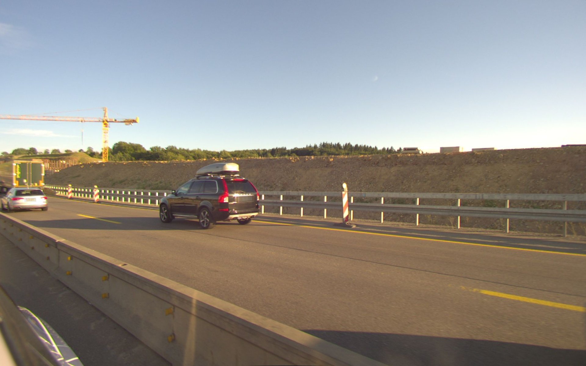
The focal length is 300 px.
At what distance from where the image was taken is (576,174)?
13596 millimetres

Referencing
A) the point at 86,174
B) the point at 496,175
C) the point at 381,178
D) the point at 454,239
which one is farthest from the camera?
the point at 86,174

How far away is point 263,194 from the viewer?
9171mm

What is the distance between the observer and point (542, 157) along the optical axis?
15.4 meters

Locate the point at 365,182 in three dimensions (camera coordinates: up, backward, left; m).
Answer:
(-0.06, -20.11, -5.07)

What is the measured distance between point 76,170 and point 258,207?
7252 centimetres

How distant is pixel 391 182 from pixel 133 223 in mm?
14316

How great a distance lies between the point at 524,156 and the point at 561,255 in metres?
12.8

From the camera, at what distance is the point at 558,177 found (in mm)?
13932

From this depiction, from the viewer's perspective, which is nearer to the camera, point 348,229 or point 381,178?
point 348,229

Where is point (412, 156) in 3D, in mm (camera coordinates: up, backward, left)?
(1658, -20677, -8434)

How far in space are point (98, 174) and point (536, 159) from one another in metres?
62.1

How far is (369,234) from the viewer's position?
912 cm

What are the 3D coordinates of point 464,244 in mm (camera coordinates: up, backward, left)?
(-1485, -7495, -4340)

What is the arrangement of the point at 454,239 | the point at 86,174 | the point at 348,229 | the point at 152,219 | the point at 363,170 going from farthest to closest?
the point at 86,174 → the point at 363,170 → the point at 152,219 → the point at 348,229 → the point at 454,239

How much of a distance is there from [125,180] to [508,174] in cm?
4715

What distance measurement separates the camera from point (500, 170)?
15.8 metres

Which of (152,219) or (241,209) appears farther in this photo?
(152,219)

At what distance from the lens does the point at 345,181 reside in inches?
838

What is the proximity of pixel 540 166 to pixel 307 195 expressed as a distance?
11636mm

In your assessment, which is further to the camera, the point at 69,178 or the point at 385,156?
the point at 69,178

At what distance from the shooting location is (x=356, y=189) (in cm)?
1987

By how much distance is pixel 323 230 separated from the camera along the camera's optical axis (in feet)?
33.3
